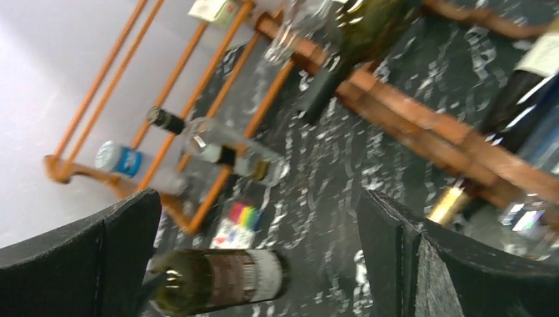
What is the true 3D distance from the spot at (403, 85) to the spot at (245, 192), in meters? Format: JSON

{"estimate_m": 0.375}

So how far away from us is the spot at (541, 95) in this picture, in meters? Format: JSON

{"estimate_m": 0.398}

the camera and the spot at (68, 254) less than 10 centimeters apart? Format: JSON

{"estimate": true}

